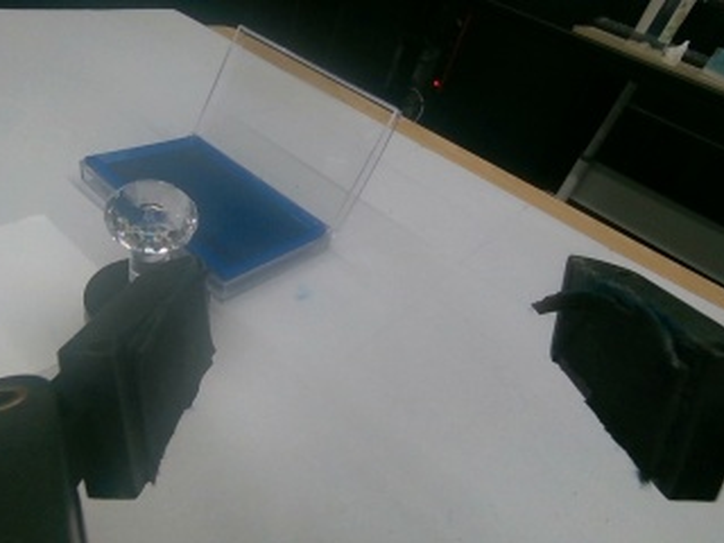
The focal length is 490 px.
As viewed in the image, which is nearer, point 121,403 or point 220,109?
point 121,403

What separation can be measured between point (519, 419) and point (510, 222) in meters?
0.212

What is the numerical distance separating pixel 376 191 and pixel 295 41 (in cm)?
127.0

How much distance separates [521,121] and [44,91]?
175.3 cm

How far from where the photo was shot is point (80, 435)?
0.217ft

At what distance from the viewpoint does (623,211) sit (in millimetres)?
1642

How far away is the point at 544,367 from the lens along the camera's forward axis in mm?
290

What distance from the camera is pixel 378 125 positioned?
29.9 cm

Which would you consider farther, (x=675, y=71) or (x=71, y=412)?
(x=675, y=71)

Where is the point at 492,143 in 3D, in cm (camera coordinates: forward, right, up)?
(198.2, 51.8, 51.0)

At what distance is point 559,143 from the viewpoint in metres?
1.736

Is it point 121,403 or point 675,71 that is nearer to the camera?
point 121,403

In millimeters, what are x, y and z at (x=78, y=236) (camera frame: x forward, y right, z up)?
(262, -156, 19)

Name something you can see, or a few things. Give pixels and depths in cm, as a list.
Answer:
- crystal knob (150, 216): 18.3 cm

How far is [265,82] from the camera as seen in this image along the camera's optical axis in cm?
32.8

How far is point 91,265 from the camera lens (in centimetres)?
24.9

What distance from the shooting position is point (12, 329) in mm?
207

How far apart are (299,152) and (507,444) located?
21.5cm
